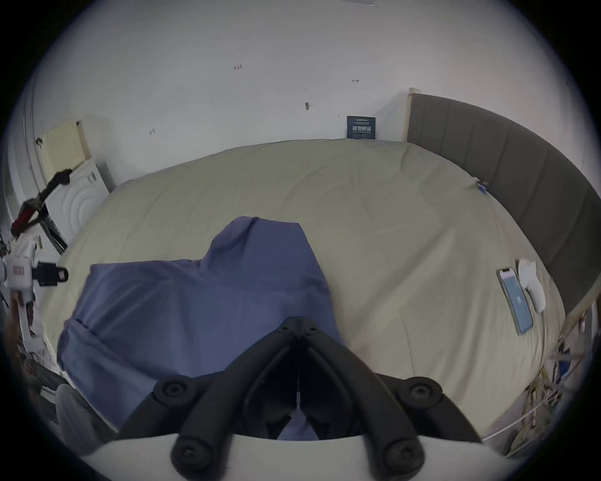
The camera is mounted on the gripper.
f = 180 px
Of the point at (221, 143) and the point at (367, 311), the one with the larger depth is the point at (221, 143).
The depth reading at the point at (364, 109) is 31.0 in.
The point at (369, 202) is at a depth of 14.4 in.
